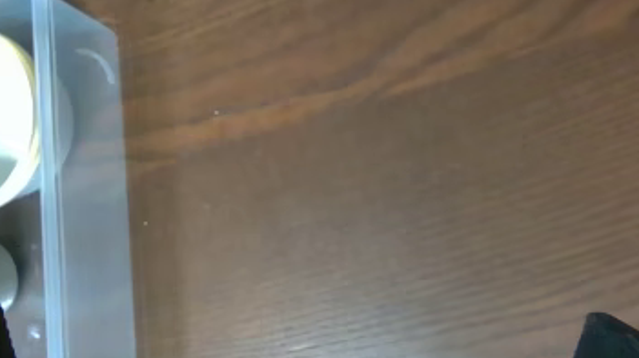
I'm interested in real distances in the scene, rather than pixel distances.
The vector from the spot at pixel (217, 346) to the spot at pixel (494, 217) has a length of 19 centimetres.
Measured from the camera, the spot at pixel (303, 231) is 36 centimetres away.
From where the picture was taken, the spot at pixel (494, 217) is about 34 centimetres away.
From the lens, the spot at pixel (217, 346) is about 38 centimetres away.
